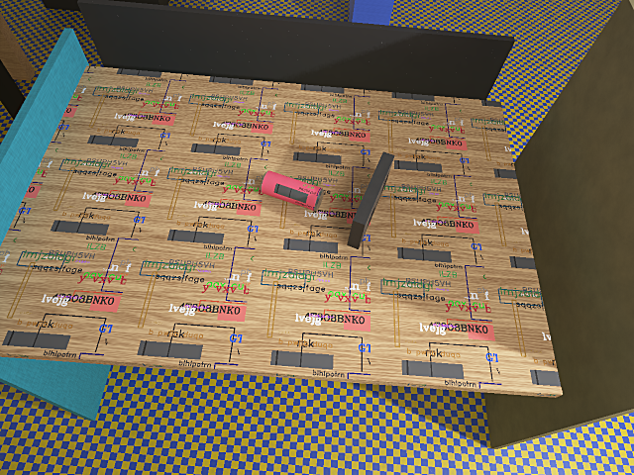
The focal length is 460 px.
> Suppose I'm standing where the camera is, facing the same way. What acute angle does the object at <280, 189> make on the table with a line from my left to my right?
about 20 deg
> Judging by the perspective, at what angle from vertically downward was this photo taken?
about 31 deg
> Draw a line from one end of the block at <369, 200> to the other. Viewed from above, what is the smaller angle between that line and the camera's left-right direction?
about 68 deg
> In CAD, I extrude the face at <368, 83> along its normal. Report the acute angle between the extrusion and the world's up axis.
about 90 deg
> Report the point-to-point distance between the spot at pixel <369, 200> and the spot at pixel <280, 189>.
about 19.7cm
